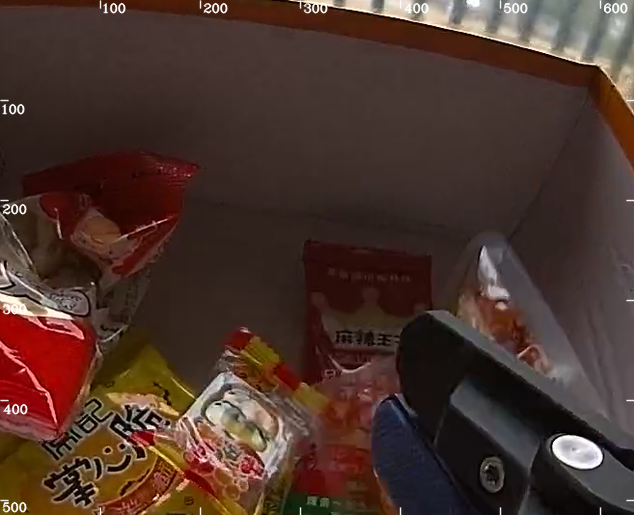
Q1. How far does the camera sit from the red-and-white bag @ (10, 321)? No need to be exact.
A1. ~15 centimetres

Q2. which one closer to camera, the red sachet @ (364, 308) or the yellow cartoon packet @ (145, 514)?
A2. the yellow cartoon packet

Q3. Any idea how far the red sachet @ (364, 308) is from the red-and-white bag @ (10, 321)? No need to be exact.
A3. ~15 centimetres

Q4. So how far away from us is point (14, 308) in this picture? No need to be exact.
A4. ~15 centimetres

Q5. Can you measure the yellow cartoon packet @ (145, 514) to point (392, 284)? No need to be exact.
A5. ~15 centimetres

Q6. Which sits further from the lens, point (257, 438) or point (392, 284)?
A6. point (392, 284)

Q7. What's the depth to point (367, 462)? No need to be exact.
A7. ~20 centimetres

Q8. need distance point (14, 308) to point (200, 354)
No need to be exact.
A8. ~9 centimetres

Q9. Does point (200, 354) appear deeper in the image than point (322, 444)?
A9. yes

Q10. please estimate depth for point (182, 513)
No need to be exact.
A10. ~16 centimetres

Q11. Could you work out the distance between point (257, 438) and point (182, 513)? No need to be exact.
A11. ~3 centimetres

